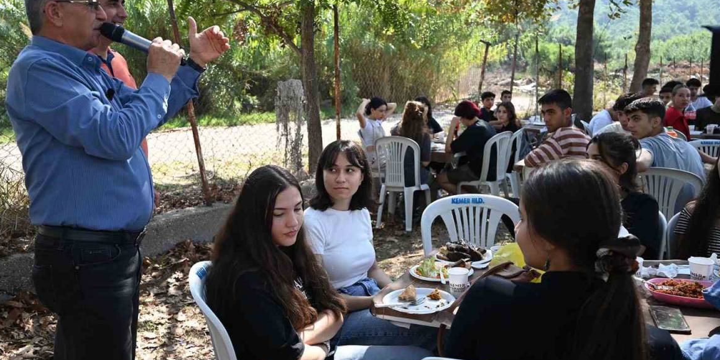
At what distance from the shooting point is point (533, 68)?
107ft

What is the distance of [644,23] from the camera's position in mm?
12494

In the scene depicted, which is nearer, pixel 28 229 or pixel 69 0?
pixel 69 0

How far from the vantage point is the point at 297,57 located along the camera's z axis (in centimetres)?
1616

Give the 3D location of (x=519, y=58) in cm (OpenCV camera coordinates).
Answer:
(903, -687, 3407)

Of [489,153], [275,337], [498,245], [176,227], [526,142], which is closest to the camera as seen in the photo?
[275,337]

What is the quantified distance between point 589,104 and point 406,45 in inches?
242

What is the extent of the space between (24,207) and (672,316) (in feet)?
14.3

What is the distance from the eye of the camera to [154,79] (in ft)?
6.89

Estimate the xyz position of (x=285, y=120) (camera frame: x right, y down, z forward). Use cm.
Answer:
(-83, -66, 666)

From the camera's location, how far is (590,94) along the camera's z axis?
988cm

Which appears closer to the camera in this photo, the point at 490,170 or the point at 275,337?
the point at 275,337

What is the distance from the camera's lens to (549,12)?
12731 millimetres

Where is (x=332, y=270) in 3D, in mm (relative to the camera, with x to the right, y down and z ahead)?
(-138, 459, 3055)

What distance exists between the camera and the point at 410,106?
6.88 m

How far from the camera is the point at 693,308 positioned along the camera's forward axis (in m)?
2.30

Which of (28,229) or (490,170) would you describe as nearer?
(28,229)

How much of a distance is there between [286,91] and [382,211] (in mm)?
1771

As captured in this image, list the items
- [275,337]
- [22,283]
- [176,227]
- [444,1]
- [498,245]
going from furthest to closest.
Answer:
[444,1] > [176,227] > [22,283] > [498,245] > [275,337]

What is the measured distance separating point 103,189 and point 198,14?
4751 millimetres

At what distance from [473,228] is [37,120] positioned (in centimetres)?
290

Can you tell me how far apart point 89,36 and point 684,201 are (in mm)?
3897

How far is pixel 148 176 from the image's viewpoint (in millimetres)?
2311
